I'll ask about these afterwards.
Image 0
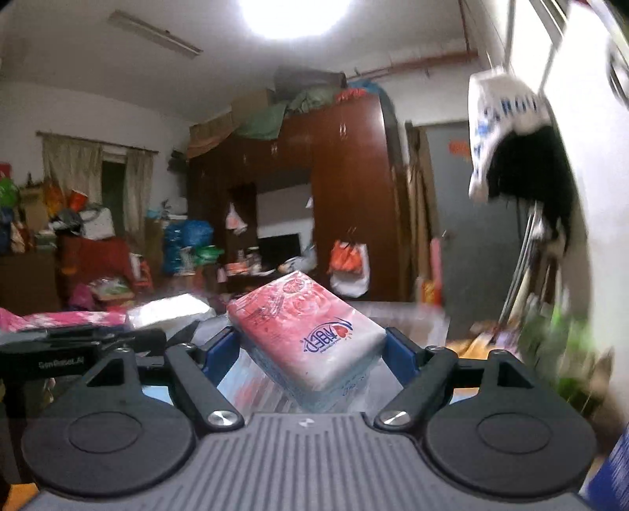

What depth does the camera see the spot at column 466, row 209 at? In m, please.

around 2.3 metres

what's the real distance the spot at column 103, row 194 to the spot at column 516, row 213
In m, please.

around 4.5 metres

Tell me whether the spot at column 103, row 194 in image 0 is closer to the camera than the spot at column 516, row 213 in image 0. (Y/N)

N

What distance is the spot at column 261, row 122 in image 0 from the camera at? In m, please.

around 2.9 metres

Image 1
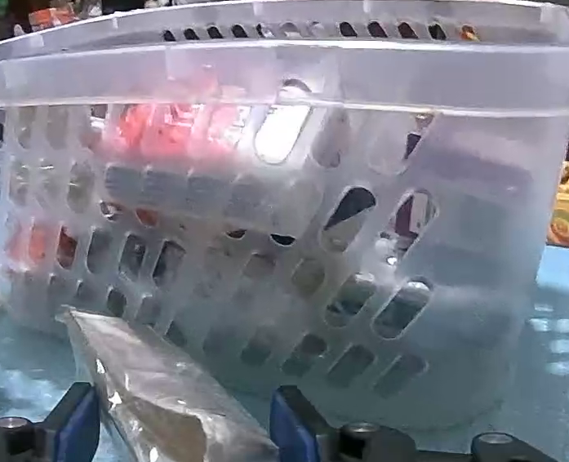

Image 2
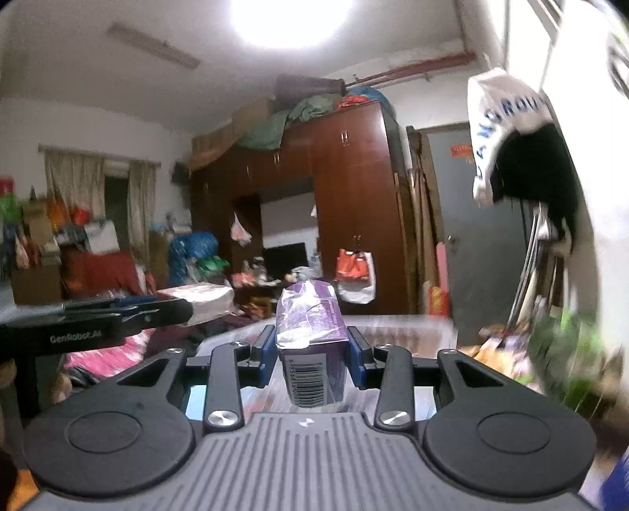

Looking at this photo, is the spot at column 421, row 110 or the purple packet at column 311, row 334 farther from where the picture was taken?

the spot at column 421, row 110

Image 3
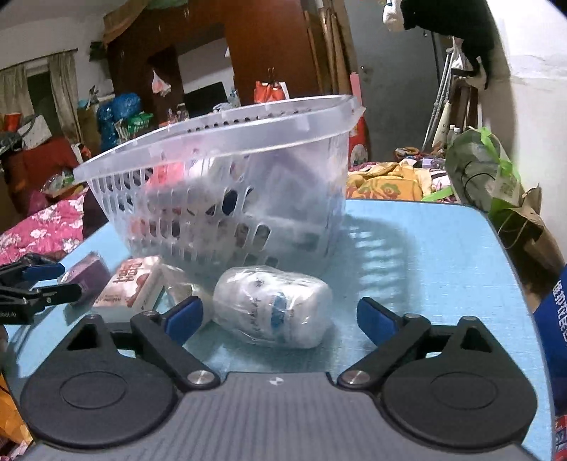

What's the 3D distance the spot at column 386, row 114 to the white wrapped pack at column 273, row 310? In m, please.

around 2.5 metres

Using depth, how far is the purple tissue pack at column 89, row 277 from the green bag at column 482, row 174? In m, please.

around 1.0 metres

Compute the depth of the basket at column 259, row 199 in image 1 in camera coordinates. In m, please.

around 0.2 metres

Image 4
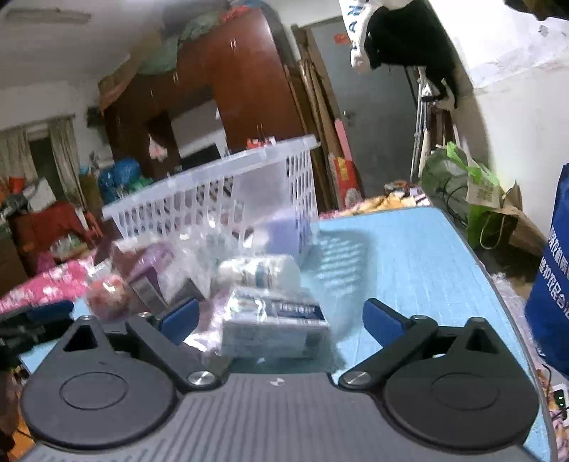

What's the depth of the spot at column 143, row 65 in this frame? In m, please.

around 2.4 metres

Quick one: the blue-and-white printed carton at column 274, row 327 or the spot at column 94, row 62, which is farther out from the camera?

the spot at column 94, row 62

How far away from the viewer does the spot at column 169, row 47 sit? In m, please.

around 2.2 metres

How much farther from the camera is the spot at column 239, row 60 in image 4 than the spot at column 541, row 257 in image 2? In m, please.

0.8 metres

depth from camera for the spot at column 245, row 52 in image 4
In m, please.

around 2.1 metres

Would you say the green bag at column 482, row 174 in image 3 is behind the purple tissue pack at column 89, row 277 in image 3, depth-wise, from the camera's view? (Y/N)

Y

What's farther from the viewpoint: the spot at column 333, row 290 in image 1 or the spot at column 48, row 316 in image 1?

the spot at column 48, row 316 in image 1

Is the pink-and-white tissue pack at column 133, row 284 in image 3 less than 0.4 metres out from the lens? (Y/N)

Y

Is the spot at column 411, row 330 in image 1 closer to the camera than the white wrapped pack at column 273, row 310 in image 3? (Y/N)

N

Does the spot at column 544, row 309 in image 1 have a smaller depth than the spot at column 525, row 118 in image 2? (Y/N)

Y

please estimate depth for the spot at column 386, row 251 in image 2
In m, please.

around 2.4 metres

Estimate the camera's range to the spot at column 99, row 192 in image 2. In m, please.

around 2.9 metres

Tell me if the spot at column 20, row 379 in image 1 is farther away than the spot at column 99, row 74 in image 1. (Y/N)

Y

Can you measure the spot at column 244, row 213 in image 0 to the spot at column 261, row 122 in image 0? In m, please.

around 1.1 metres

